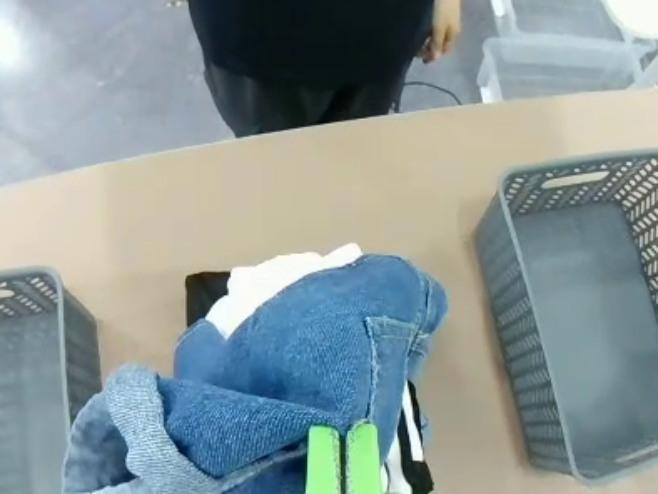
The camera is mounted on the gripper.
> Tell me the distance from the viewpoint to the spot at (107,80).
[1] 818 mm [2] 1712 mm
[2] 1712 mm
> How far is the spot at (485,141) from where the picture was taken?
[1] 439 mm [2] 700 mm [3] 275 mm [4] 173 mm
[2] 700 mm
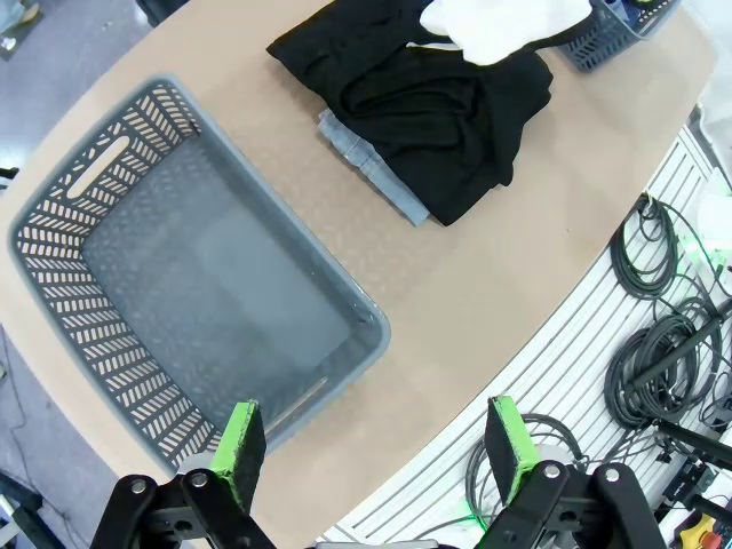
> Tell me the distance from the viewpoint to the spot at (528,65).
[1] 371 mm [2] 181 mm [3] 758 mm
[1] 371 mm
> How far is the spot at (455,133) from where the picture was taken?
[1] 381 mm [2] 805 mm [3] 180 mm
[1] 381 mm
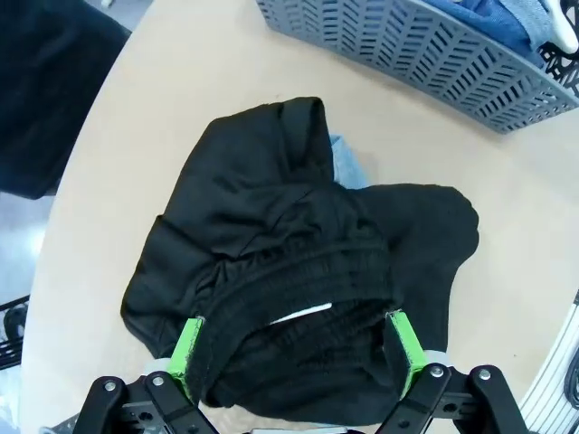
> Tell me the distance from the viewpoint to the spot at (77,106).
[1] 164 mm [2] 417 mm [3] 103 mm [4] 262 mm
[2] 417 mm
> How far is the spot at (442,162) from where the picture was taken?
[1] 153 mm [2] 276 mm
[2] 276 mm
